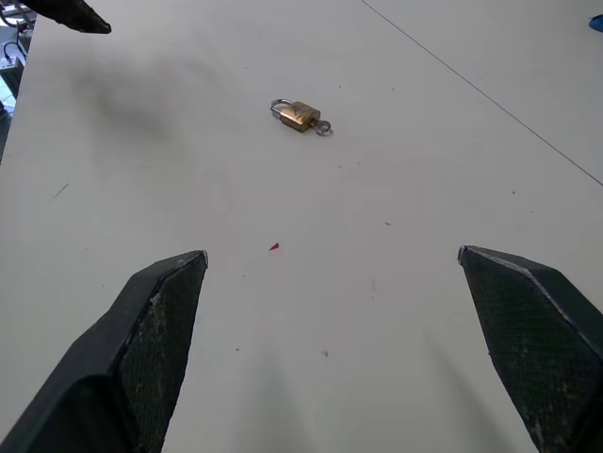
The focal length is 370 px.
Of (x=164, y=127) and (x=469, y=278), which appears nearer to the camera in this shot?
(x=469, y=278)

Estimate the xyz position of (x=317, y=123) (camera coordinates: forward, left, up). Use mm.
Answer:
(292, -16, 81)

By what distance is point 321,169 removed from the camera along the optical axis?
0.856ft

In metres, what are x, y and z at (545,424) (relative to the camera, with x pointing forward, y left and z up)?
(0.068, -0.046, -0.037)

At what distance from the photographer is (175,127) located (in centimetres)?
29.5

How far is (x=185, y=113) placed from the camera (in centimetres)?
30.8

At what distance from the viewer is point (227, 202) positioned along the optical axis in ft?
0.793

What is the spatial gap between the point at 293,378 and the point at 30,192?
0.220 meters

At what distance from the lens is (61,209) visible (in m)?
0.240

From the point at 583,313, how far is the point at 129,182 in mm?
257

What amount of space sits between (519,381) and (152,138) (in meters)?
0.284

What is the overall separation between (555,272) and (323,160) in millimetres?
203

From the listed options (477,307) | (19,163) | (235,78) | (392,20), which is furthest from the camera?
(392,20)

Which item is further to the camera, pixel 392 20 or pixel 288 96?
pixel 392 20

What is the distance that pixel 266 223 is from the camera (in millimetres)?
230

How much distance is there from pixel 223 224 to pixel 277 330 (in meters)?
0.079

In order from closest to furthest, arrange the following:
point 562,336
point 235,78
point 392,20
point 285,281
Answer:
point 562,336 < point 285,281 < point 235,78 < point 392,20

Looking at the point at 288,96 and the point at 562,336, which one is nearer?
the point at 562,336

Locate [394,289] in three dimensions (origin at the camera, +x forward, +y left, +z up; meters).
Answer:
(0.195, -0.051, -0.033)

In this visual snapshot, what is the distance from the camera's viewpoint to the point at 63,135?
0.964 feet

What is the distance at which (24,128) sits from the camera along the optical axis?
301 millimetres

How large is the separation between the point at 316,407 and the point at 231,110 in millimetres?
238

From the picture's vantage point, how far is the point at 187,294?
8.7 centimetres
